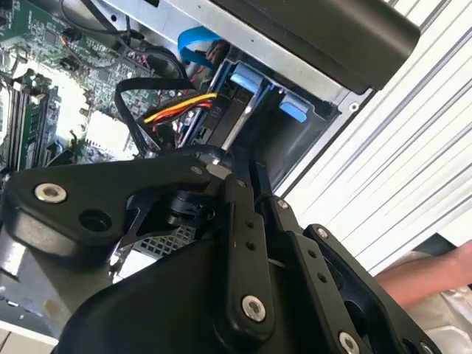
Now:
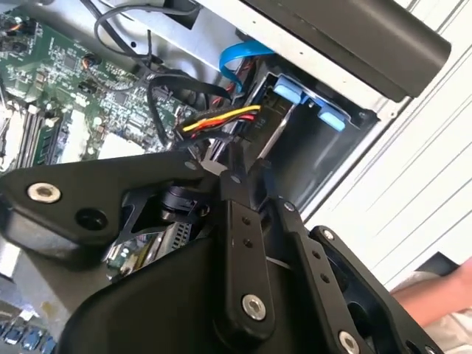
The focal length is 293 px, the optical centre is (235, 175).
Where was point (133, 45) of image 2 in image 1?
[114, 19]
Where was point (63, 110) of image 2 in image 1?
[49, 87]
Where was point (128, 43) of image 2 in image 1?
[108, 17]
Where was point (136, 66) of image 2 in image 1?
[116, 42]
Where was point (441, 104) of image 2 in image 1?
[442, 84]
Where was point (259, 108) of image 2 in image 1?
[216, 95]
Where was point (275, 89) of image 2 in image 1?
[232, 77]
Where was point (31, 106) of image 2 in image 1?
[15, 83]
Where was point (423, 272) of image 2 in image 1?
[418, 252]
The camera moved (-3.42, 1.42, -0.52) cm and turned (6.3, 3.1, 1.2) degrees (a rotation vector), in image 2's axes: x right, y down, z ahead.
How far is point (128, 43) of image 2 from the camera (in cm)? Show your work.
Same point in image 1: (108, 17)
Lens distortion: small
Without the rotation = (108, 17) rotated by (-6.3, -3.1, -1.2) degrees = (93, 56)
Shift in x = 93 - 128 = -35 px
Pixels from centre = 93 - 235 = -142 px
Depth = (focal length · move right - pixels from centre · move ahead) / shift = (293 · (-3.42) - (-142) · (-0.52)) / (-35) = (-1002.06 - 73.84) / (-35) = -1075.9 / (-35) = 30.7 cm
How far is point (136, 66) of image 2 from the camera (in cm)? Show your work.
Same point in image 1: (116, 42)
Lens distortion: small
Without the rotation = (116, 42) rotated by (-6.3, -3.1, -1.2) degrees = (100, 79)
Shift in x = 100 - 136 = -36 px
Pixels from centre = 100 - 235 = -135 px
Depth = (focal length · move right - pixels from centre · move ahead) / shift = (293 · (-3.42) - (-135) · (-0.52)) / (-36) = (-1002.06 - 70.2) / (-36) = -1072.26 / (-36) = 29.8 cm
